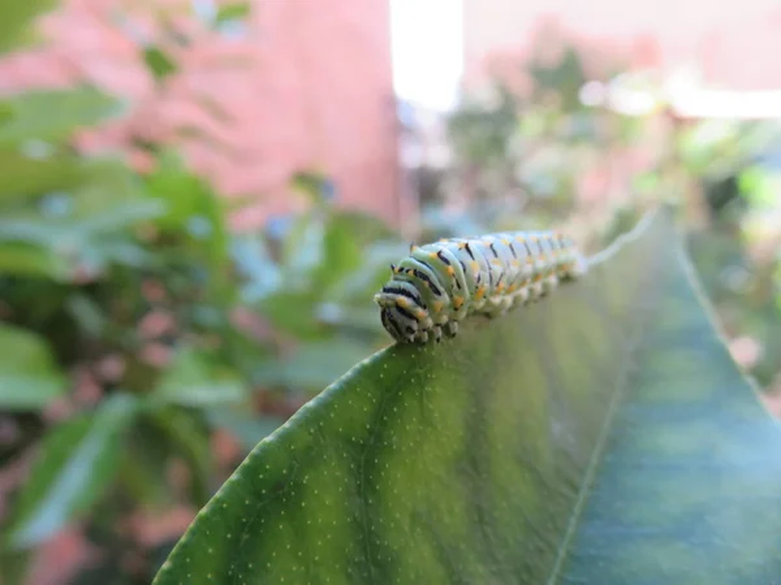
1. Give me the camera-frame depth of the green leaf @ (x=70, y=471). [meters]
That's 0.376 m.
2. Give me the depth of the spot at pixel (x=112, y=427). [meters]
That's 0.392 m.
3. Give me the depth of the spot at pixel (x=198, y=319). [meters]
That's 0.490 m.
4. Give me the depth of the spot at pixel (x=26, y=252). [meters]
That's 0.370 m.
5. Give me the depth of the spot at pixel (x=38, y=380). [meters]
That's 0.361 m.
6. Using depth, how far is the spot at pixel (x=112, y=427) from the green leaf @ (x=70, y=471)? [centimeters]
Roughly 2.4 cm in a straight line.
